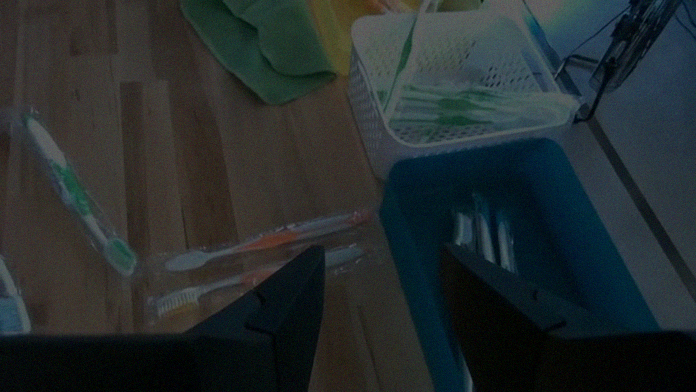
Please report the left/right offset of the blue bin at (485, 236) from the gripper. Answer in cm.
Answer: Maybe 11.7cm to the right.
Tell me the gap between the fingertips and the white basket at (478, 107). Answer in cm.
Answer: It's 27.2cm.
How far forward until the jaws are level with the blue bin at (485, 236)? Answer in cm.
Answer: About 21.5cm.
